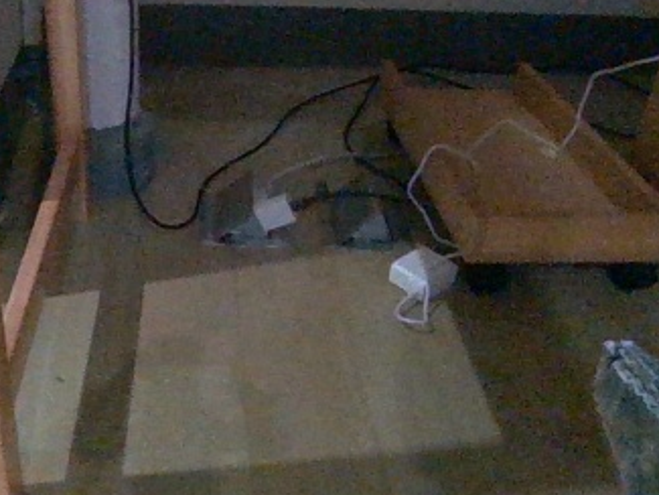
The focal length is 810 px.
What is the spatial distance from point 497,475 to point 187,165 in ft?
2.182

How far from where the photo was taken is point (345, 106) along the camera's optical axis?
1.409 metres

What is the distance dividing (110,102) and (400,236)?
42.4 centimetres

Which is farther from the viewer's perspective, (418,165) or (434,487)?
(418,165)

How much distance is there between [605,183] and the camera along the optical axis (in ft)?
3.647

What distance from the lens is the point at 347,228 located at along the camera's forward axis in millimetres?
1091

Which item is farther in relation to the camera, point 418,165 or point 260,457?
point 418,165

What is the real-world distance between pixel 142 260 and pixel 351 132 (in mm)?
473

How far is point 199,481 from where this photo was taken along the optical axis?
72.6cm

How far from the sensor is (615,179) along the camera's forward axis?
1.090 metres

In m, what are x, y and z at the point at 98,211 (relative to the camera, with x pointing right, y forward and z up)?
(-0.317, 1.080, 0.048)

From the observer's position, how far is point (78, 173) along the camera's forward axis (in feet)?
3.327

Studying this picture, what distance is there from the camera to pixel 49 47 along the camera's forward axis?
3.045 feet

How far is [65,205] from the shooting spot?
98.1 cm

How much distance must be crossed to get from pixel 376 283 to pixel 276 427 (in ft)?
0.871

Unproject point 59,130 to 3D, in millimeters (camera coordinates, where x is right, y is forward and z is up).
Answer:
(-346, 998, 150)

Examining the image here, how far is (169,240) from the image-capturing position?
1.037 metres

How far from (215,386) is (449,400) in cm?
23.4

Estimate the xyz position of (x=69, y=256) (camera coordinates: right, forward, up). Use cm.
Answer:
(-32.6, 98.8, -1.2)

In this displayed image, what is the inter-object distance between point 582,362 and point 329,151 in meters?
0.526
